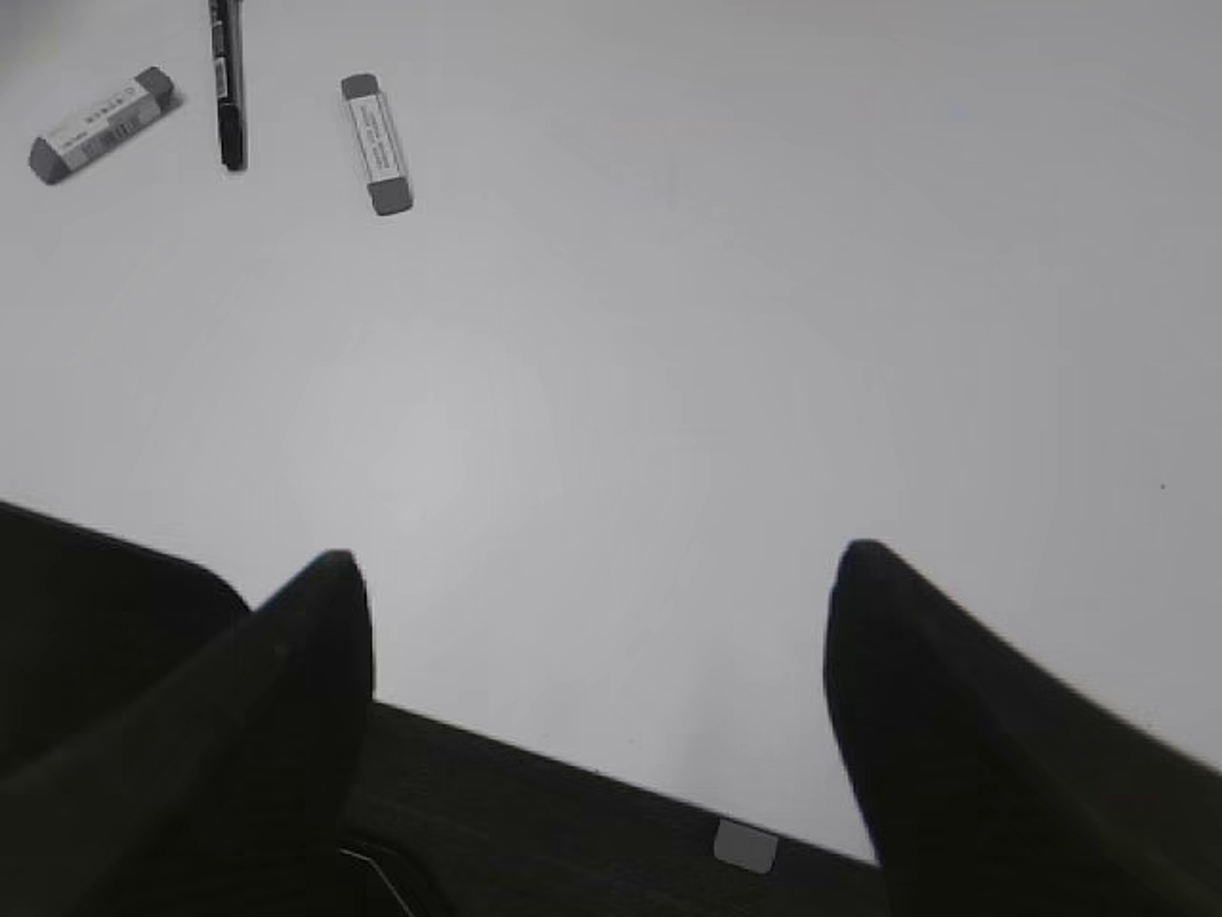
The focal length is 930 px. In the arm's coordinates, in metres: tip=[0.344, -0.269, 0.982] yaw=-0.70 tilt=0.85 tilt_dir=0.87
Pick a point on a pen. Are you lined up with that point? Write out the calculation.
Pen: pixel (226, 75)
Going straight down, the gripper lands at: (595, 753)
Gap right in the image ≈ -0.153 m
Gap up in the image ≈ 0.272 m
Image right, in the arm's axes = (cos(yaw), sin(yaw)) = (cos(-0.70), sin(-0.70)) = (0.765, -0.644)
Image up, in the arm's axes = (-sin(yaw), cos(yaw)) = (0.644, 0.765)
Move = gap right × image right + gap up × image up = -0.153 × (0.765, -0.644) + 0.272 × (0.644, 0.765) = (0.058, 0.307) m
New position = tip + move = (0.344, -0.269) + (0.058, 0.307) = (0.402, 0.038) m
Length of the move = √(0.058² + 0.307²) = 0.312 m
Lined up (within 0.02 m)? 0.312 ≥ 0.02, so no
